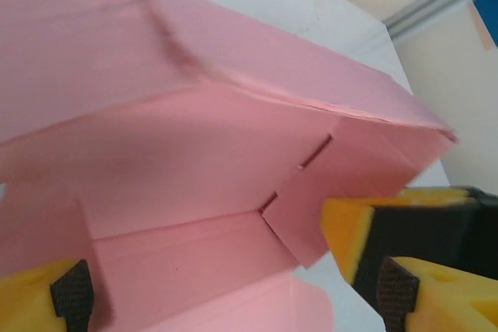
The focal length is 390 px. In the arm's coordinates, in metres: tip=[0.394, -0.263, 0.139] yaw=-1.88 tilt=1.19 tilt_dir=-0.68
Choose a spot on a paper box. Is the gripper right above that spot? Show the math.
Paper box: pixel (216, 130)
Where the gripper would land: (115, 312)
Offset right in the image ≈ 0.004 m
Offset up in the image ≈ 0.053 m
Image right, in the arm's axes = (cos(yaw), sin(yaw)) = (cos(-1.88), sin(-1.88)) = (-0.304, -0.953)
Image up, in the arm's axes = (-sin(yaw), cos(yaw)) = (0.953, -0.304)
Move = offset right × image right + offset up × image up = 0.004 × (-0.304, -0.953) + 0.053 × (0.953, -0.304) = (0.049, -0.020) m
New position = tip + move = (0.394, -0.263) + (0.049, -0.020) = (0.443, -0.283) m
Length of the move = √(0.049² + (-0.020)²) = 0.053 m
Lined up (within 0.02 m)? 0.053 ≥ 0.02, so no
